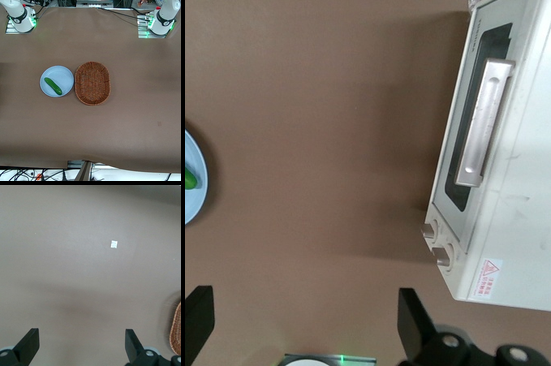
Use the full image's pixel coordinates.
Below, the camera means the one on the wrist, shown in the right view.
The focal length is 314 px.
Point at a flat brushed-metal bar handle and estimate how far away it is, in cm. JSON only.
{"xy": [483, 122], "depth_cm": 32.1}
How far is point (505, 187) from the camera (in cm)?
32.5
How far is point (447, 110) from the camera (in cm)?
50.4
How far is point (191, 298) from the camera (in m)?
0.12
